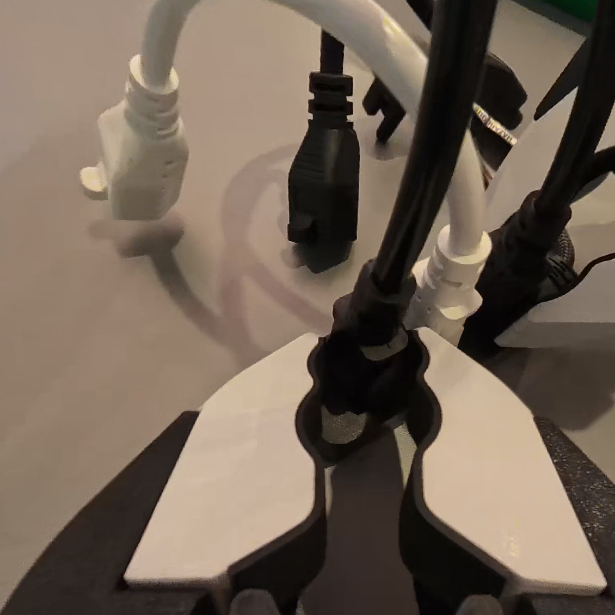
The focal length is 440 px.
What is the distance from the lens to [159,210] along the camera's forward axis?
192 millimetres

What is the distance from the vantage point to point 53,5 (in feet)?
0.998

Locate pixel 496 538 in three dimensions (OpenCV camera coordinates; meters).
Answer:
(0.030, 0.036, 0.060)

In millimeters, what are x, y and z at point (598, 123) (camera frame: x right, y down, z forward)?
(65, -40, 95)

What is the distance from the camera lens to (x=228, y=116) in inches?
10.24

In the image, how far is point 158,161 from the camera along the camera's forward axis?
0.170m

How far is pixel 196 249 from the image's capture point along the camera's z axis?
0.689 feet

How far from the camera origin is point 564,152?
103 millimetres

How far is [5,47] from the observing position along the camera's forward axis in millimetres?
280

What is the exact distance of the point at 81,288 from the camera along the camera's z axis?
197mm

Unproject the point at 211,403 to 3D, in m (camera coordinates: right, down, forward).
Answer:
(-0.020, 0.022, 0.098)

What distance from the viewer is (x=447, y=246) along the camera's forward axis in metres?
0.112
